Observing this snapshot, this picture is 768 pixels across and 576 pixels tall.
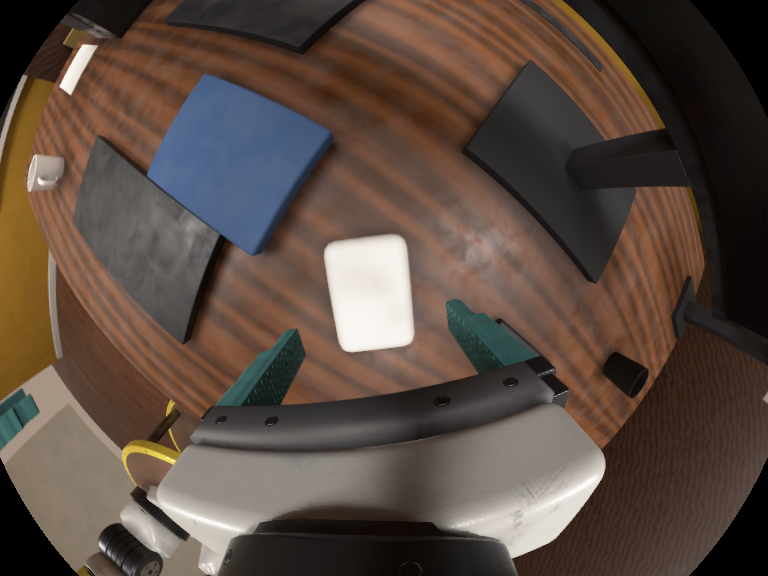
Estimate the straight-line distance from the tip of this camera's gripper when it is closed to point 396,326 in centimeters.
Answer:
9.4

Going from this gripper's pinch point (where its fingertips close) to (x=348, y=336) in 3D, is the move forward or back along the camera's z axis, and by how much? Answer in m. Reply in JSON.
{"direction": "forward", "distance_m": 0.090}

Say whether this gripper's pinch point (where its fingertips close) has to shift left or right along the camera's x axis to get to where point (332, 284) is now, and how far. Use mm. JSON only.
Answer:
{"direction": "left", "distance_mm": 46}

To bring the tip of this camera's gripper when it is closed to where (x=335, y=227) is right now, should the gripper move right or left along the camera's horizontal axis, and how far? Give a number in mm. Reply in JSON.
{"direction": "left", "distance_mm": 46}

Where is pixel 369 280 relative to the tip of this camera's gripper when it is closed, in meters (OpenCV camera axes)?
(-0.007, -0.039, 0.076)

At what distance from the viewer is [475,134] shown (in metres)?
0.238

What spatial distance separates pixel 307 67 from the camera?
0.716 feet

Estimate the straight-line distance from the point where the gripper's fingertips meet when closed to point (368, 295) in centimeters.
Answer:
8.4

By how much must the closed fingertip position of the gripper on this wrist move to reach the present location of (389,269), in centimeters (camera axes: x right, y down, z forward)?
(1.4, -5.0, 7.4)

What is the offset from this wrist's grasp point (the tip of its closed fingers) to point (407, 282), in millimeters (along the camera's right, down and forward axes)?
(33, -37, 84)

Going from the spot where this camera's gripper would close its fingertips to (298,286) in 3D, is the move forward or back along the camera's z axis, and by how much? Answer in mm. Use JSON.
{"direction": "forward", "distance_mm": 104}

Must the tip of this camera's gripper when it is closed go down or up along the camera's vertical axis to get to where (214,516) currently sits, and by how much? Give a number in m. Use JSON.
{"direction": "down", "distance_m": 0.018}

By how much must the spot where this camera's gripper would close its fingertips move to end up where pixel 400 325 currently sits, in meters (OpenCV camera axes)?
(0.026, 0.010, 0.090)

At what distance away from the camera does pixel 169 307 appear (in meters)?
0.261

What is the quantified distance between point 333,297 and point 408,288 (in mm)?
81

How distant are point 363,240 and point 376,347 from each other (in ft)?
0.391

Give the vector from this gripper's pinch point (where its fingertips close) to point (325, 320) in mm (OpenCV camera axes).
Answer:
(-63, 8, 116)

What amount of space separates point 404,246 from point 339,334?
0.120 m

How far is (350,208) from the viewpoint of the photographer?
26.8 centimetres

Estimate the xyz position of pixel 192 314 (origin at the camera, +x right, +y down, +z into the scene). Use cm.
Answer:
(-25.6, 3.5, 27.0)
